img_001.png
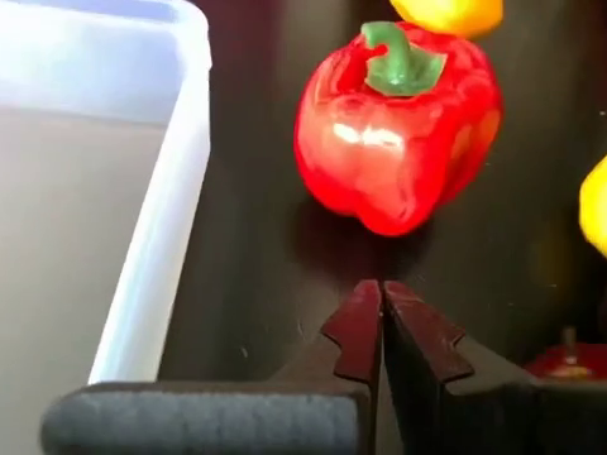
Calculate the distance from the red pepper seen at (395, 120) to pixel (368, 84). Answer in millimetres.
From the red pepper seen at (395, 120) to pixel (368, 84) it is 20 millimetres.
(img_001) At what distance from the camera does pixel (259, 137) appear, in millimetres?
The estimated depth of pixel (259, 137) from the camera is 224 millimetres.
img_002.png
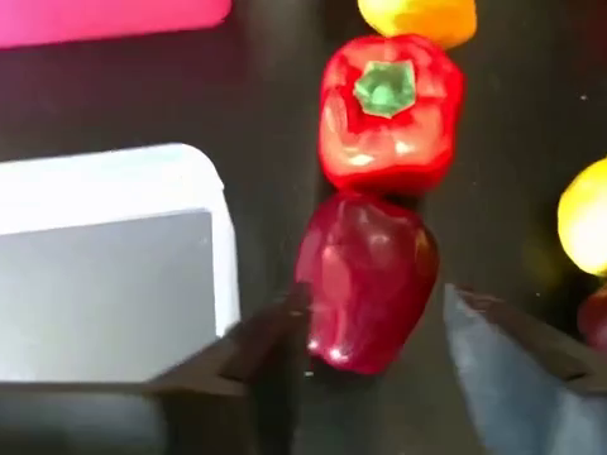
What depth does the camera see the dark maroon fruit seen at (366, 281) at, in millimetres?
The depth of the dark maroon fruit seen at (366, 281) is 160 millimetres.
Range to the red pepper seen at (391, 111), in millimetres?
The z-distance from the camera to the red pepper seen at (391, 111) is 186 millimetres.
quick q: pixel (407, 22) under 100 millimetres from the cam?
No
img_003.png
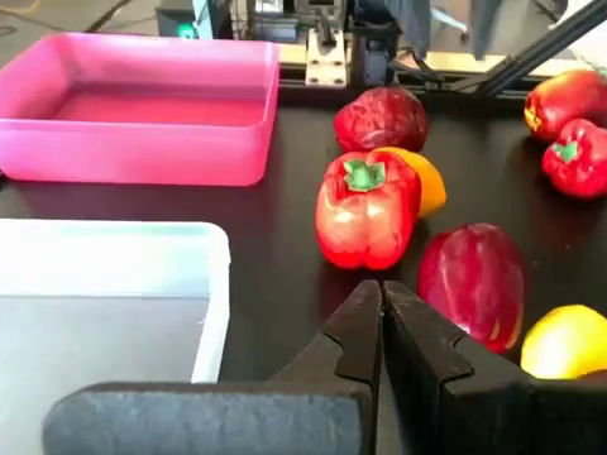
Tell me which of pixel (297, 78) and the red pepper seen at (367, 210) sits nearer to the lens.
Depth-wise, of pixel (297, 78) and the red pepper seen at (367, 210), the nearer is the red pepper seen at (367, 210).
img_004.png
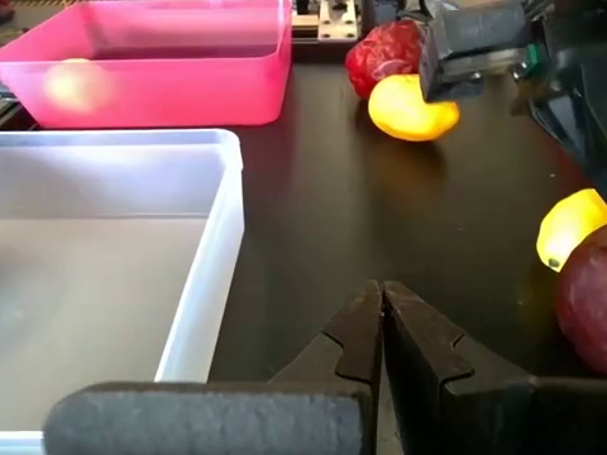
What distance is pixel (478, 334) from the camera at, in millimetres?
Pixel (478, 334) lies at roughly 215 millimetres from the camera.
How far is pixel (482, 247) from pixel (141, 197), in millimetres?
distance from pixel (482, 247) to pixel (141, 197) is roughly 237 millimetres
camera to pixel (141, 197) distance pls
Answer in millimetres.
Pixel (141, 197) has a depth from the camera of 299 millimetres.
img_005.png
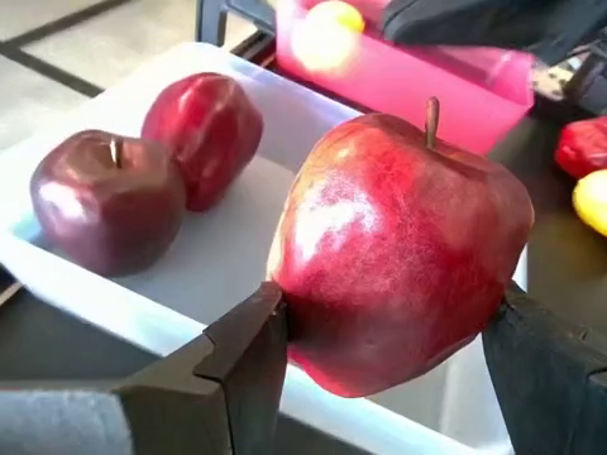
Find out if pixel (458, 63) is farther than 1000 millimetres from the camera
No
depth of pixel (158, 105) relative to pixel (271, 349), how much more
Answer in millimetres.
The difference in camera distance, pixel (158, 105) minus pixel (271, 349), is 171 millimetres.
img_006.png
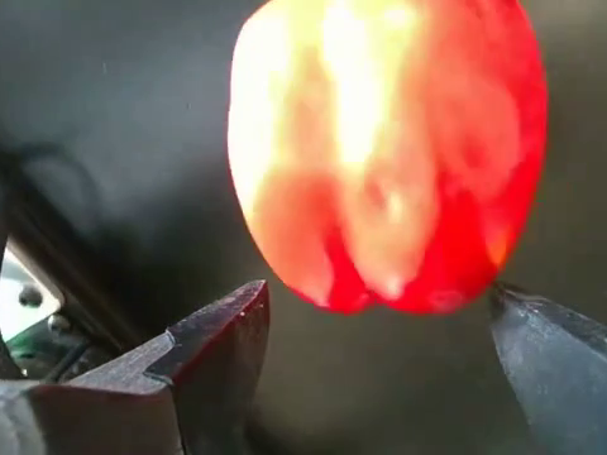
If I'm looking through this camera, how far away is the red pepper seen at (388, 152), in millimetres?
As far as I can tell, the red pepper seen at (388, 152) is 82 millimetres from the camera.
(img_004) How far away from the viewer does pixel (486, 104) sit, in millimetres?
Looking through the camera, pixel (486, 104) is about 401 millimetres away.
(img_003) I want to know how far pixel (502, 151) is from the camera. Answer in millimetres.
The z-distance from the camera to pixel (502, 151) is 425 millimetres.
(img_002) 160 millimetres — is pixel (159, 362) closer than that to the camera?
No
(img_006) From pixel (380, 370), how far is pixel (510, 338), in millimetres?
The 3D distance between pixel (380, 370) and pixel (510, 338) comes to 111 millimetres.
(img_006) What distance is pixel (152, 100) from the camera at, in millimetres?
Looking through the camera, pixel (152, 100) is about 155 millimetres away.
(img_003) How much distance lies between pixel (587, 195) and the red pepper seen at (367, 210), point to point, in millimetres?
The distance separating pixel (587, 195) and the red pepper seen at (367, 210) is roughly 238 millimetres.
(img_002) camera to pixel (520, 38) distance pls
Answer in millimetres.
Pixel (520, 38) sits 267 millimetres from the camera.
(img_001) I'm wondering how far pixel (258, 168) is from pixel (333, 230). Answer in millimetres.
Pixel (258, 168) lies at a distance from pixel (333, 230) of about 52 millimetres.
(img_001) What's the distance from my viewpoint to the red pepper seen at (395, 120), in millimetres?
In camera coordinates, the red pepper seen at (395, 120) has a depth of 132 millimetres.
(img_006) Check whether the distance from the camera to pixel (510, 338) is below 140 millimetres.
Yes
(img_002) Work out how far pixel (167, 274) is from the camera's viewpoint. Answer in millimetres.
In camera coordinates, pixel (167, 274) has a depth of 243 millimetres.
